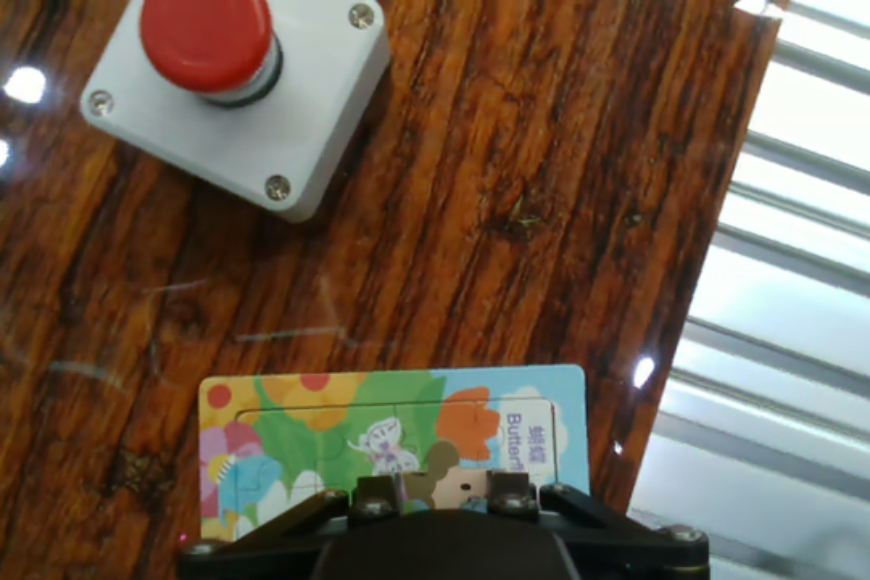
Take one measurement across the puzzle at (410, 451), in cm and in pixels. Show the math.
Real size ≈ 14.8 cm
Endpoints: (201, 459), (585, 445)
Size in the image = sqrt((585 - 201)^2 + (459 - 445)^2) = 384 px
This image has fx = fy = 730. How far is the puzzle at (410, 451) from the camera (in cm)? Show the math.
Depth = focal length * real size / size in the image = 730 * 14.8 / 384 = 28.1 cm
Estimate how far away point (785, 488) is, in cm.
29.8
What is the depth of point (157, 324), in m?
0.28
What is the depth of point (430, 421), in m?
0.28
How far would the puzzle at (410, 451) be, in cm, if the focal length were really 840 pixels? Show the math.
Depth = focal length * real size / size in the image = 840 * 14.8 / 384 = 32.4 cm
